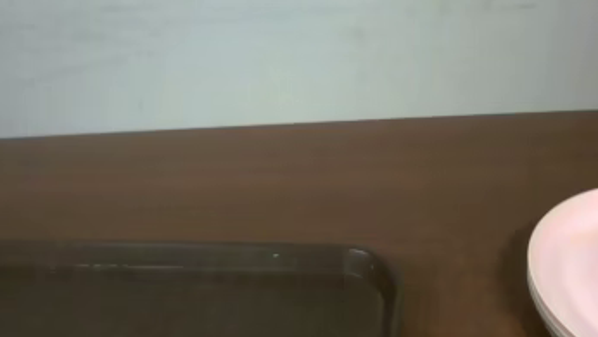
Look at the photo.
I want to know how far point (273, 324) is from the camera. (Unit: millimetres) 361 millimetres
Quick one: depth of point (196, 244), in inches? 17.3 inches
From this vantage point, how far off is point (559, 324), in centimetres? 29.4 centimetres
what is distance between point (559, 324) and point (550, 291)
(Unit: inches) 1.4 inches
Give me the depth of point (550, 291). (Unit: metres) 0.326 metres
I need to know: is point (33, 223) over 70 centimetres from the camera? no
